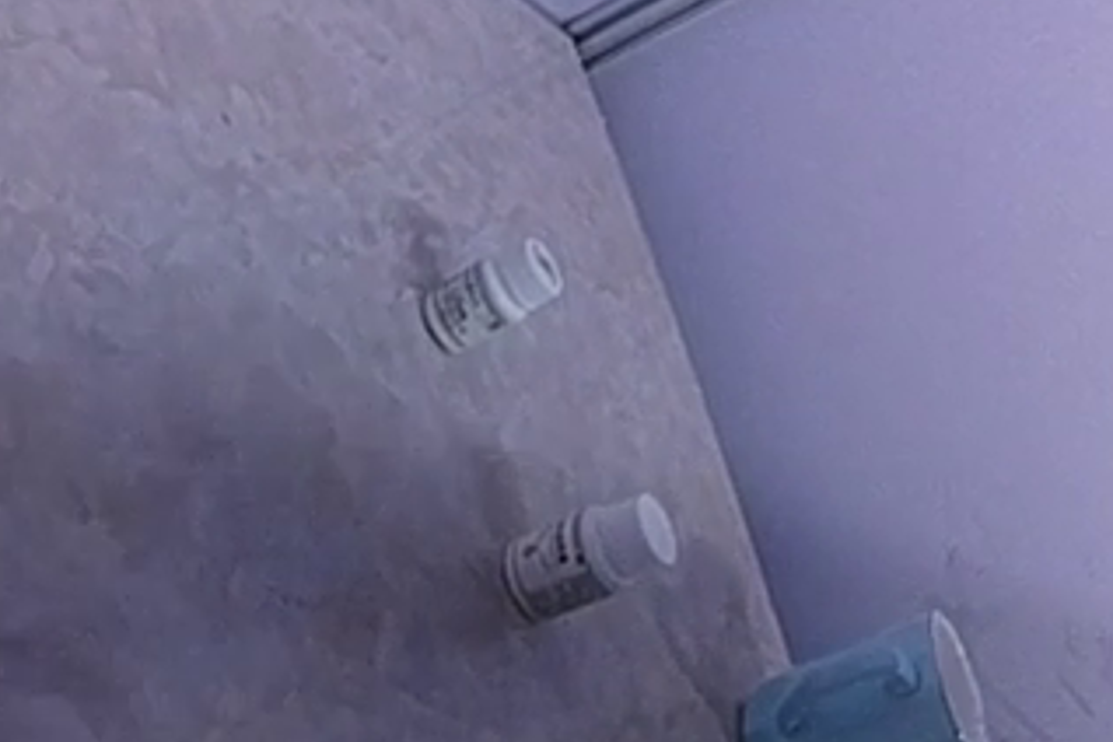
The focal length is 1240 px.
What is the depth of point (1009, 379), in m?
0.743
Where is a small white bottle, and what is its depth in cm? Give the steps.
Position in the image: (561, 568)
Edges: (509, 593), (667, 519)
Size in pixels = √((667 - 509)² + (593 - 519)²) = 174 px
Real size ≈ 6.6 cm
Distance from the camera = focal length × real size / size in pixels = 1240 × 6.6 / 174 = 47.0 cm
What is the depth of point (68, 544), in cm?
28.9
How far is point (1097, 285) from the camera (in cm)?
71.6
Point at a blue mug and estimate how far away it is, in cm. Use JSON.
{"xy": [880, 719], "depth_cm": 56.2}
